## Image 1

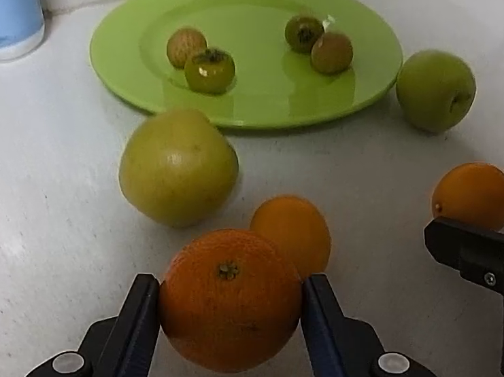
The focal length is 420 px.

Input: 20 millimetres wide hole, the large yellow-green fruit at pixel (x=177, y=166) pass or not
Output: no
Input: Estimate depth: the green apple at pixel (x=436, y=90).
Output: 210 millimetres
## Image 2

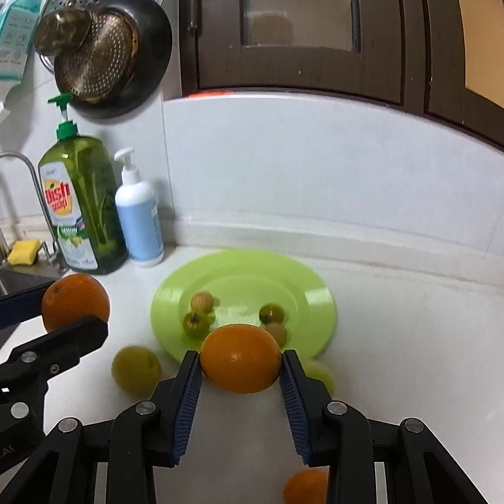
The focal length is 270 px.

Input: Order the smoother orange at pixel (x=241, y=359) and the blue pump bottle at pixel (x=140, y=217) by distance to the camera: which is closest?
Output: the smoother orange
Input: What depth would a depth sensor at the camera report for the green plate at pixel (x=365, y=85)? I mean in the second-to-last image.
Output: 240 millimetres
